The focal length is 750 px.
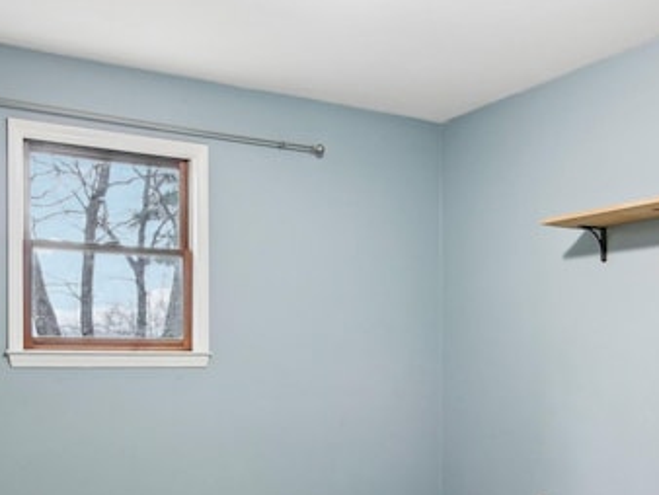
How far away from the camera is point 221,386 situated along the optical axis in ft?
11.7

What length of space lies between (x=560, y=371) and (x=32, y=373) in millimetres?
2414

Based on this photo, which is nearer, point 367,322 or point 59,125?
point 59,125

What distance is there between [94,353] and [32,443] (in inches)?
18.5

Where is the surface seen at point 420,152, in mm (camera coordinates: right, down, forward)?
(503, -519, 4343)

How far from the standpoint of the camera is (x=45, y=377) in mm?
3144

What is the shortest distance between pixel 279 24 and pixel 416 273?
5.53 ft

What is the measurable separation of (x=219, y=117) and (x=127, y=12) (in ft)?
2.74

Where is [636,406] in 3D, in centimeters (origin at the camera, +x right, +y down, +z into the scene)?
(129, 68, 319)

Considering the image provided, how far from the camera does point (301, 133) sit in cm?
397

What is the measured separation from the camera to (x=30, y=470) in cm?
306

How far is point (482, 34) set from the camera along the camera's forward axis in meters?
3.25

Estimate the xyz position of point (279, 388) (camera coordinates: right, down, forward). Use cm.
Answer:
(-25, 72, 373)

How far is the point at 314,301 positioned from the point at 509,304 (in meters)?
1.00

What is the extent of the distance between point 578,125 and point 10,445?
292 centimetres

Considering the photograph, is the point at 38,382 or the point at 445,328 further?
the point at 445,328

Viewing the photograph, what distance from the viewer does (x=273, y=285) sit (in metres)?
3.78

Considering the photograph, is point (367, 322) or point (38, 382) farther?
point (367, 322)

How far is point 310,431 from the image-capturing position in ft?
12.4

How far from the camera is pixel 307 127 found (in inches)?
157

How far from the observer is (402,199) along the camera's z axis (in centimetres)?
425
